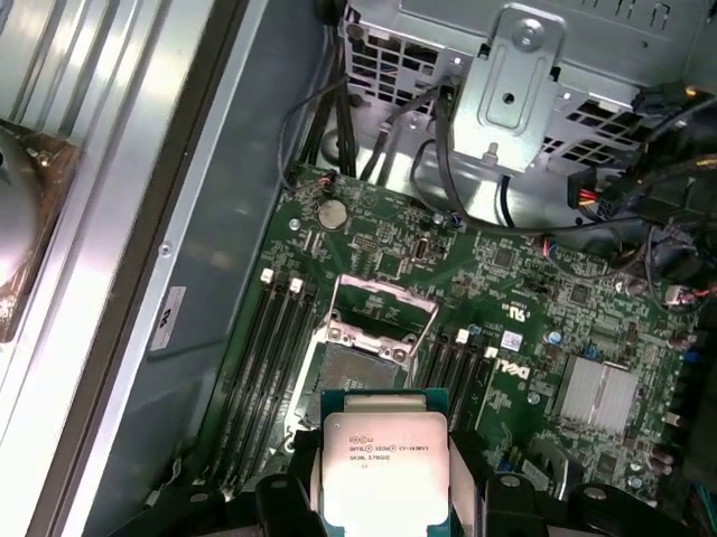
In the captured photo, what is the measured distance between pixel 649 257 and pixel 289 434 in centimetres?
27.0

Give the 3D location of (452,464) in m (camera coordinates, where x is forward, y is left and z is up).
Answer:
(0.140, -0.030, -0.061)

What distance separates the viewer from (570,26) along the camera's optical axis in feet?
0.769

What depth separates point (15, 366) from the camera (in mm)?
335

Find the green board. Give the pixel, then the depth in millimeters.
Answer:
(538, 323), 307 millimeters

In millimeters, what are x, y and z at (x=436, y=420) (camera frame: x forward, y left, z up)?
(149, -26, -49)

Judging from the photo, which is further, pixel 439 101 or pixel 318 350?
pixel 318 350

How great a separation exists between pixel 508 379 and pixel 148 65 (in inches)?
14.14

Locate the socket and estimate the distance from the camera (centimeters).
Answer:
(354, 375), 30.3 centimeters

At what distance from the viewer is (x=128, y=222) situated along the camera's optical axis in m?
0.338

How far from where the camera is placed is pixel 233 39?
16.7cm

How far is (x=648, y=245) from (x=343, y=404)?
255mm

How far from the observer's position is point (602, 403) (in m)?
0.292

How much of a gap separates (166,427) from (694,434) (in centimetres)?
33.2

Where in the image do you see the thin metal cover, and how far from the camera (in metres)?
(387, 289), 0.309 metres

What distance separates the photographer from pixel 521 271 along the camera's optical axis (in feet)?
1.015

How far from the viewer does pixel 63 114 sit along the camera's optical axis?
0.342m

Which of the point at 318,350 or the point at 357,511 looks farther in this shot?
the point at 318,350

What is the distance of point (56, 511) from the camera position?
0.156 metres

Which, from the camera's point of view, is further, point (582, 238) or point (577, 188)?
point (582, 238)
